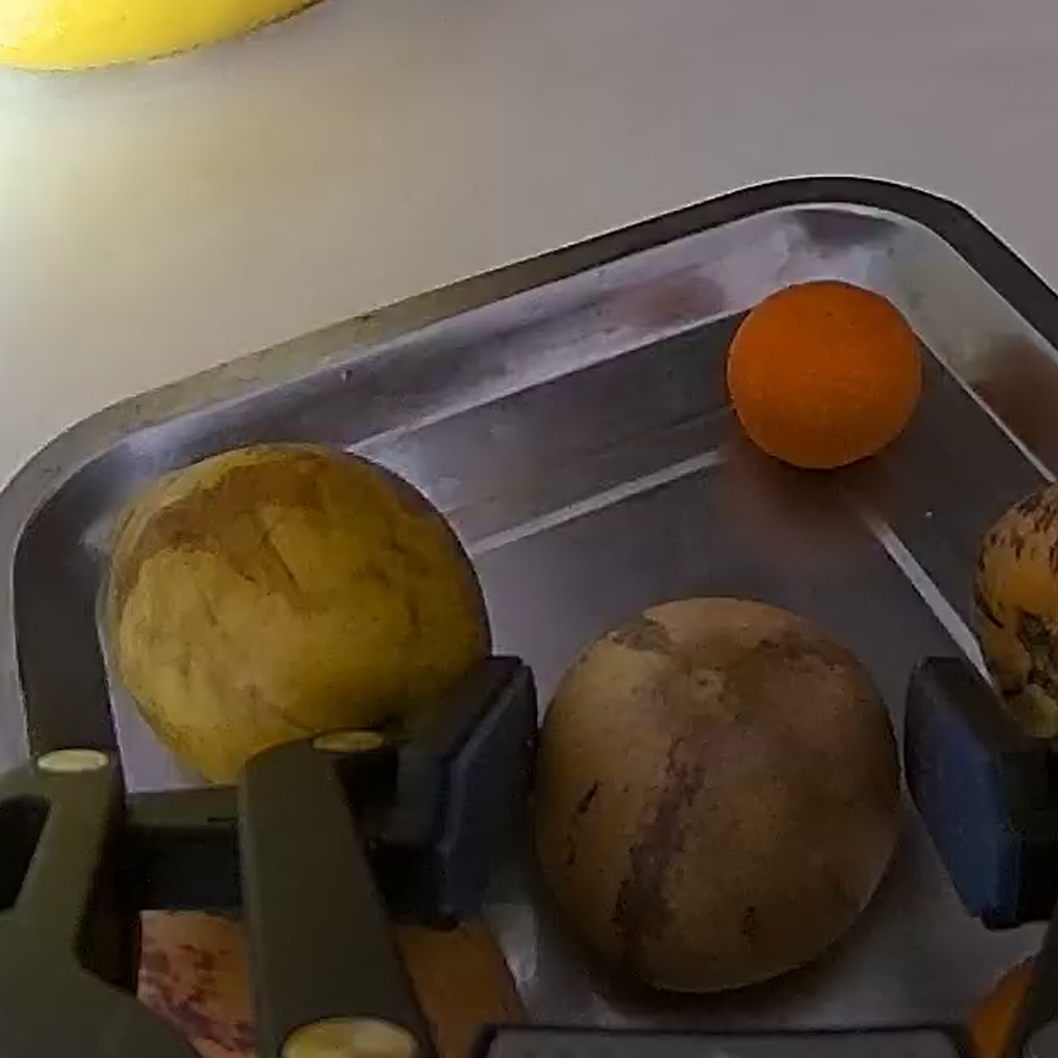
### In a vertically flipped version of this photo, is the small orange at (825, 371) on the right or left?
a. right
b. left
a

### Which side edge of the image, right or left, would the small orange at (825, 371) reach if pushed sideways along the longest route out?
a. right
b. left
b

